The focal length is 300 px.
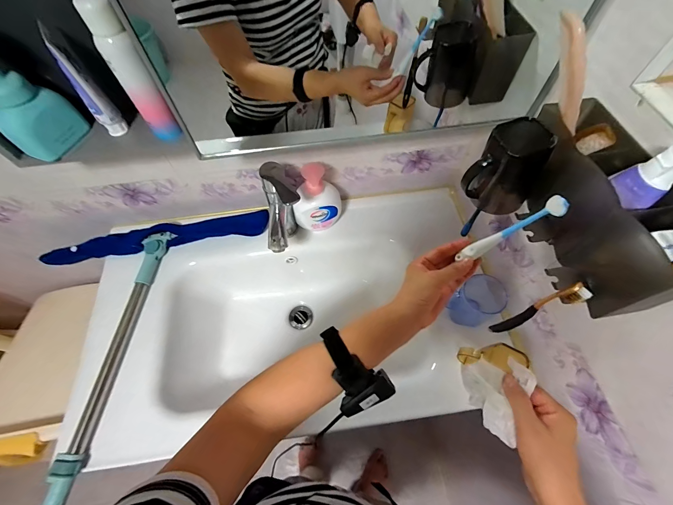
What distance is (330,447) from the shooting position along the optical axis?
1.163 m

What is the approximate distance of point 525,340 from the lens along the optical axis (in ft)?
1.770

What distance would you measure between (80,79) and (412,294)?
475mm

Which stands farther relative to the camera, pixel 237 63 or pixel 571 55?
pixel 237 63

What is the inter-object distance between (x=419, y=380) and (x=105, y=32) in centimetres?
65.5

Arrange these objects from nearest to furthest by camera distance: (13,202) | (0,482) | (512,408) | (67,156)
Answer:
1. (512,408)
2. (67,156)
3. (13,202)
4. (0,482)

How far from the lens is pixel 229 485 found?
266 mm

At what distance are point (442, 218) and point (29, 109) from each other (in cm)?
76.2

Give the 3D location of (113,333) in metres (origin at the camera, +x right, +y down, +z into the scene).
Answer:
(-0.410, 0.150, 0.552)

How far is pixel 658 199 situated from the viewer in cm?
28.9

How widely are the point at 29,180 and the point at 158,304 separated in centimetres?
31.9

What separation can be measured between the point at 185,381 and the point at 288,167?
47.3 cm

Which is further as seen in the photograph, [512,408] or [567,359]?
[567,359]

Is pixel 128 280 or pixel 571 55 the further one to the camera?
pixel 128 280

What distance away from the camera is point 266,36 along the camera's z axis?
27.50 inches

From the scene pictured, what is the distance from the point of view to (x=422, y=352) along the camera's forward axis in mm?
609

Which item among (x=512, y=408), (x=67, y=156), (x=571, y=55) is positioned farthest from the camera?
(x=67, y=156)

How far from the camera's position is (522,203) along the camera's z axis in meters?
0.401

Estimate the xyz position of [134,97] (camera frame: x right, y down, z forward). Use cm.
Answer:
(-25.9, -19.9, 38.5)

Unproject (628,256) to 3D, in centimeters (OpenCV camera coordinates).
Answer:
(27.5, 0.4, 28.2)

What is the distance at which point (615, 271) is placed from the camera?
29.9cm

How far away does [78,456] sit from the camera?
1.540 ft

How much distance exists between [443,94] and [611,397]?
1.656 ft
